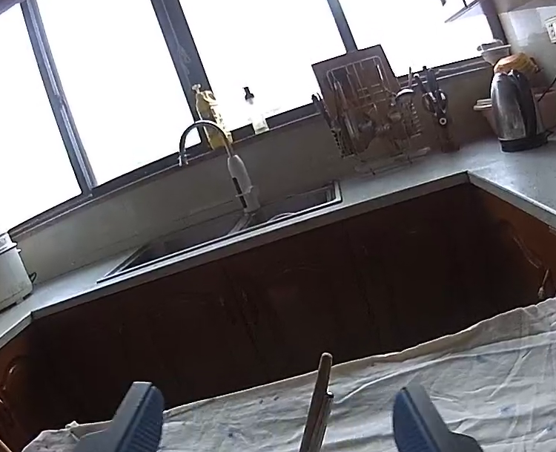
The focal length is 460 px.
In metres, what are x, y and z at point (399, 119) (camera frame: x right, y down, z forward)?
(0.409, -0.365, 1.490)

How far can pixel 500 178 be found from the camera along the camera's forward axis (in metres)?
0.941

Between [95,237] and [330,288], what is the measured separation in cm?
118.8

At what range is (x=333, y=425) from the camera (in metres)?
0.438

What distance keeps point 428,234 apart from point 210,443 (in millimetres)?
887

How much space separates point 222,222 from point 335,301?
1.956 ft

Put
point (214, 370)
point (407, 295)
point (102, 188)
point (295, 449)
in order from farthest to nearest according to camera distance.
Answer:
point (102, 188) → point (214, 370) → point (407, 295) → point (295, 449)

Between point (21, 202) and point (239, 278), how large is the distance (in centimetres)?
151.6

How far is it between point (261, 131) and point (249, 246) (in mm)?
650

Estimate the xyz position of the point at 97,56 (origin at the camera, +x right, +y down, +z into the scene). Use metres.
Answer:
(-0.838, -0.810, 1.929)

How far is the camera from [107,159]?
2037 millimetres

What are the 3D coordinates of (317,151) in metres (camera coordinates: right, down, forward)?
(0.149, -0.284, 1.709)

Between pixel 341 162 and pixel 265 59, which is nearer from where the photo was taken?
pixel 341 162

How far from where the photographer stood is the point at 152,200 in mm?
1859

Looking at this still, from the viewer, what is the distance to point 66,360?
139.7cm

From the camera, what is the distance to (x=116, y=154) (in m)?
2.028

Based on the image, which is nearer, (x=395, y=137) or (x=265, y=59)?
(x=395, y=137)

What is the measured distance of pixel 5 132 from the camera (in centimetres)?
203.0

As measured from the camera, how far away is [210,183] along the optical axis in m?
1.804

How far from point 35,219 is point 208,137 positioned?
1.032 meters

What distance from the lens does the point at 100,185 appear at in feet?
6.735

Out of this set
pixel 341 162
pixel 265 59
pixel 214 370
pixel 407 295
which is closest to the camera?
pixel 407 295

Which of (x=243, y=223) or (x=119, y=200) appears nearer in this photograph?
(x=243, y=223)
